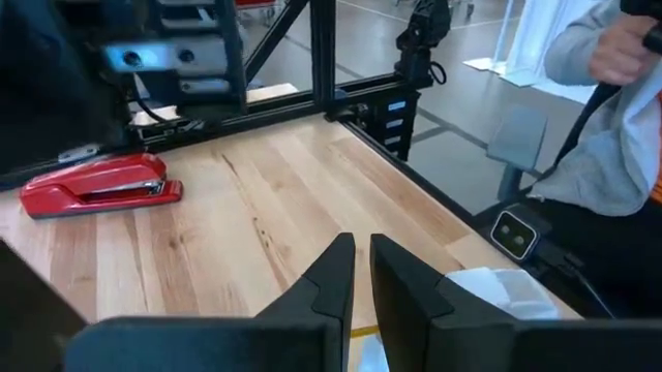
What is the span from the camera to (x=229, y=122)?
605 mm

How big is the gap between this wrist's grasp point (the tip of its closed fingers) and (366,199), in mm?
364

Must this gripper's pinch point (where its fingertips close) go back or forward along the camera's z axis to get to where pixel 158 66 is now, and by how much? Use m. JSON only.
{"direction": "forward", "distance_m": 0.024}

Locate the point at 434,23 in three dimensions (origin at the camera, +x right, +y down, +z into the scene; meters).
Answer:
(0.213, -0.348, 0.699)

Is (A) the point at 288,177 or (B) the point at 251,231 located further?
(A) the point at 288,177

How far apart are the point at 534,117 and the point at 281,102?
657 millimetres

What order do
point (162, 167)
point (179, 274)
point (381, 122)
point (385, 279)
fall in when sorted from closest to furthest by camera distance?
1. point (385, 279)
2. point (179, 274)
3. point (162, 167)
4. point (381, 122)

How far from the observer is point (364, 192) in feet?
1.59

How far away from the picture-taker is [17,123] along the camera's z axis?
0.372ft

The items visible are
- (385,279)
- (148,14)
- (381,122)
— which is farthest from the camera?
(381,122)

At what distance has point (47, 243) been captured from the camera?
405 mm

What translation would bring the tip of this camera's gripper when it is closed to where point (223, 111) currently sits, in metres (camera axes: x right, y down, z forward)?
(-0.061, -0.055, 0.045)

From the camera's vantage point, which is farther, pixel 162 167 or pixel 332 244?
pixel 162 167

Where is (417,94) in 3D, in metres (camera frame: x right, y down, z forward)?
(0.198, -0.222, 0.786)

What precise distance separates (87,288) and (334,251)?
383mm

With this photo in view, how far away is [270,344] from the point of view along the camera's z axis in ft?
0.11

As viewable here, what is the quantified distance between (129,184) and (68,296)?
0.15m

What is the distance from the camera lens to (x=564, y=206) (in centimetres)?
46.3

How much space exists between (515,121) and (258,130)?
2.216ft

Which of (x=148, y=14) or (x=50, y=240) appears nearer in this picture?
(x=148, y=14)

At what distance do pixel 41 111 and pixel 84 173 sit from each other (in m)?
0.38

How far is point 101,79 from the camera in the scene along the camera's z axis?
0.424 ft

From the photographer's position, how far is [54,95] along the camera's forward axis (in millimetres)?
117

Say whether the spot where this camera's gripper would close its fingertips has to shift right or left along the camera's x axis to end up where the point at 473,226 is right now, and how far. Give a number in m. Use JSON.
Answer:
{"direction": "right", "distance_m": 0.168}

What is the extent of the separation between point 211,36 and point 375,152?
458 mm

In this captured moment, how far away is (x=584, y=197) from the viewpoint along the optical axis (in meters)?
0.45

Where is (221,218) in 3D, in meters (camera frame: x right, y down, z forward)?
(-0.147, 0.039, 0.441)
